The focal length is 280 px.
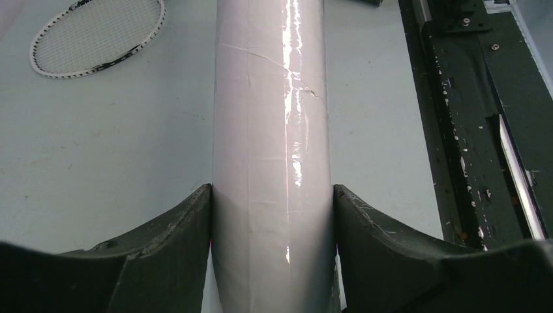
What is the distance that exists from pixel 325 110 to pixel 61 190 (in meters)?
0.383

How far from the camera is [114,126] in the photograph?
1.295 ft

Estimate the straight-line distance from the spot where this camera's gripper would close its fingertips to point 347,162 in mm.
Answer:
204

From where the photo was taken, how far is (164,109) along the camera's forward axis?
1.306ft

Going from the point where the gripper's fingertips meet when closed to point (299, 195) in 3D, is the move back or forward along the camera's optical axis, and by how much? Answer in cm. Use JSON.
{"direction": "back", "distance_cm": 3.3}

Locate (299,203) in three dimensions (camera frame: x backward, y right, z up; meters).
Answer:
(-0.116, 0.009, -0.019)

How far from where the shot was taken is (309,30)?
13.7cm

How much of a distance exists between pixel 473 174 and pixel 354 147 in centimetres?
13.3

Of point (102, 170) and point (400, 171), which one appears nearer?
point (400, 171)

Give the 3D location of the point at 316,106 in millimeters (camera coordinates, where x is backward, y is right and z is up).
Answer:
(-131, 18, 24)

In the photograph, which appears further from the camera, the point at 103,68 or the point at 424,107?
the point at 103,68

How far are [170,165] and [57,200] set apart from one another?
15.2cm

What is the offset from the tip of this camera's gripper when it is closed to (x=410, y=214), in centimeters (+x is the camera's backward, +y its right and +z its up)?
(-15.2, 14.5, -4.4)

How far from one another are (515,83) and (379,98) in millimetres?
168

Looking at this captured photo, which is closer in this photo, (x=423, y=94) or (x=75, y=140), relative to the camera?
(x=423, y=94)

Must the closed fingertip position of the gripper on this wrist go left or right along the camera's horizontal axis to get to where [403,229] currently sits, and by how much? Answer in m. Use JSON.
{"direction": "right", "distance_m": 0.041}

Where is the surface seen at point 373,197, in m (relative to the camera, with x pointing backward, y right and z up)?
(-0.313, 0.107, -0.045)

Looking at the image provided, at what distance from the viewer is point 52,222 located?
13.46 inches

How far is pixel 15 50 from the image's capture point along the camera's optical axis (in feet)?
1.600

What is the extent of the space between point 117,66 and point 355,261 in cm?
48.3

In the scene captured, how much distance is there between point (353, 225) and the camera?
0.349ft

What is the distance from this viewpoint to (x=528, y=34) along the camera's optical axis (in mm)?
381

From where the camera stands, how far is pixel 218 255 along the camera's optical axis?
4.79 inches

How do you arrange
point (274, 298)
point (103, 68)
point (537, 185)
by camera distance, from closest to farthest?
point (274, 298)
point (537, 185)
point (103, 68)

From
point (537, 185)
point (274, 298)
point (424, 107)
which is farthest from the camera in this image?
point (424, 107)

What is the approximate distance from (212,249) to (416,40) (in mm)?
426

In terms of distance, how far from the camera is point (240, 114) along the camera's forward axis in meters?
0.125
